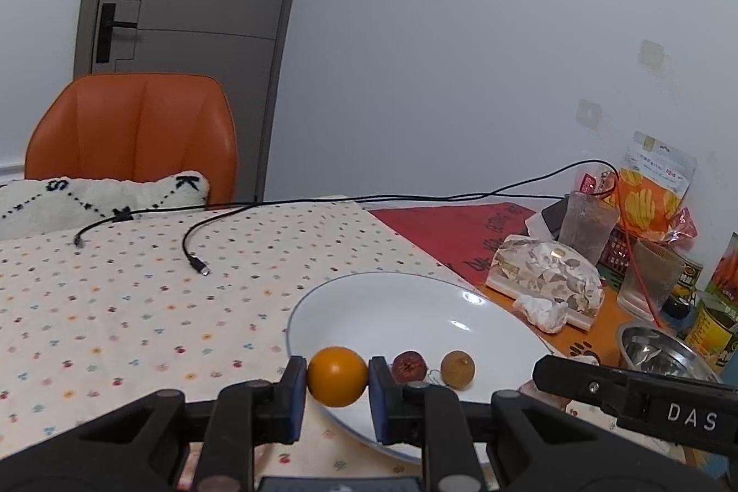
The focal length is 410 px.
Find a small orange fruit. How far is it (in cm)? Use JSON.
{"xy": [336, 372], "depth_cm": 14.1}
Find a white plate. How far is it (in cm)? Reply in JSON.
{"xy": [375, 314], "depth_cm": 34.3}
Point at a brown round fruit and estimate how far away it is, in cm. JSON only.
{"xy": [458, 367], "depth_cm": 28.6}
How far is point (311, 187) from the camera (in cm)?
159.1
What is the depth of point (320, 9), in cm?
137.8
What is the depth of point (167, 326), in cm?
30.6
